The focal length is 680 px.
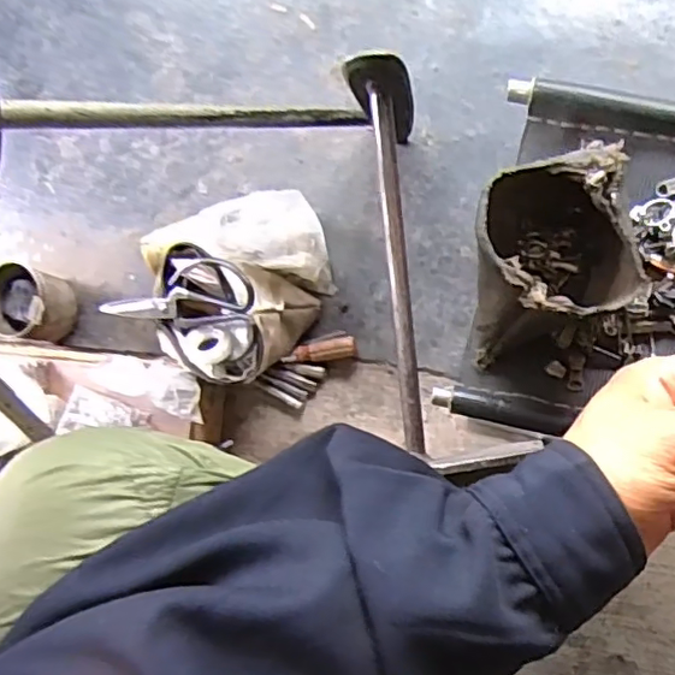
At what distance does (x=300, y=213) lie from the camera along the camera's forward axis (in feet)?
2.326

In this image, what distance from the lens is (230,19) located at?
820 millimetres

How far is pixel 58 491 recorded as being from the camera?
0.310m

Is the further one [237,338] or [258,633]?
[237,338]

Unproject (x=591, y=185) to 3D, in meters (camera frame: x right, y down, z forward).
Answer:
(0.150, -0.086, 0.399)

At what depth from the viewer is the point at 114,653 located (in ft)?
0.773

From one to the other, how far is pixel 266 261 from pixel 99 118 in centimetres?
22.6

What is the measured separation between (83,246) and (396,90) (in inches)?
15.60

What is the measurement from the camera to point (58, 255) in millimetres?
840

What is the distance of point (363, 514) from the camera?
246 mm

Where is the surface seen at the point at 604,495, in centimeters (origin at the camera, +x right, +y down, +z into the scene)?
(9.9, 5.8, 23.3)

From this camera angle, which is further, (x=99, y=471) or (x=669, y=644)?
(x=669, y=644)

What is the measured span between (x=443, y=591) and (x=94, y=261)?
693mm

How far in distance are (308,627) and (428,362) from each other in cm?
50.0

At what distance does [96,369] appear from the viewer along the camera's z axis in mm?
708

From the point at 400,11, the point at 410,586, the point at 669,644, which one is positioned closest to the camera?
the point at 410,586

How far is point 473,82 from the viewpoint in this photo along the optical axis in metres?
0.731

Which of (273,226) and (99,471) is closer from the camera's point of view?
(99,471)

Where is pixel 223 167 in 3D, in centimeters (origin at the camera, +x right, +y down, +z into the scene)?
(-10.9, -16.6, 79.7)

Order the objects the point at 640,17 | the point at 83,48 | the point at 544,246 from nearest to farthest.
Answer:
the point at 544,246 → the point at 640,17 → the point at 83,48

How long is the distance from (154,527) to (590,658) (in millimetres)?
486

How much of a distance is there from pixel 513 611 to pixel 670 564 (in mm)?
461

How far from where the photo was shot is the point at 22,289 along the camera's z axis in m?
0.784
